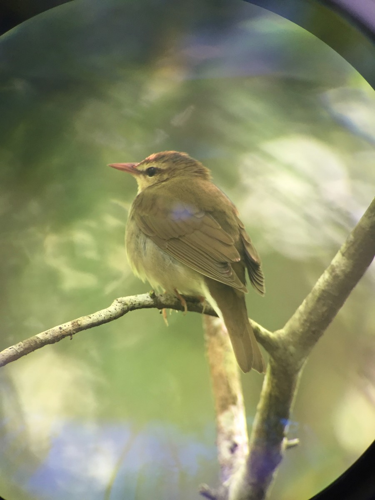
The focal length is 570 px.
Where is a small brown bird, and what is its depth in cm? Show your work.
Location: (193, 242)
Edge pixels: (145, 160), (263, 370)
Size in the image = √((263 − 145)² + (370 − 160)²) = 241 px
True size ≈ 11.6 cm
Depth = focal length × true size ÷ size in the image = 570 × 11.6 ÷ 241 = 27.4 cm
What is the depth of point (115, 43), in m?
0.284
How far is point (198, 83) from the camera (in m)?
0.284
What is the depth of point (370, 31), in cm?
27.4
